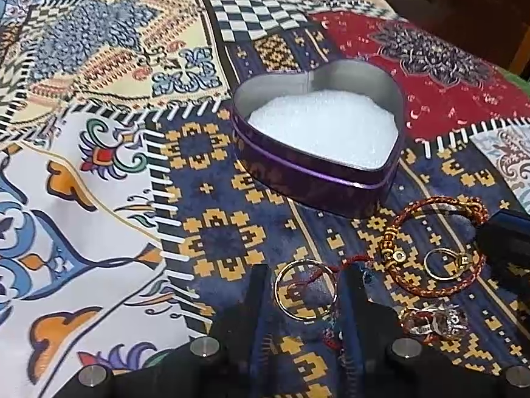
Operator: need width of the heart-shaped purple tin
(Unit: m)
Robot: 0.090
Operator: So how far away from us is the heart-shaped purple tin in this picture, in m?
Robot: 0.180
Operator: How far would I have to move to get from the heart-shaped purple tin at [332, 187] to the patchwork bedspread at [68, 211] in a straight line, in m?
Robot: 0.132
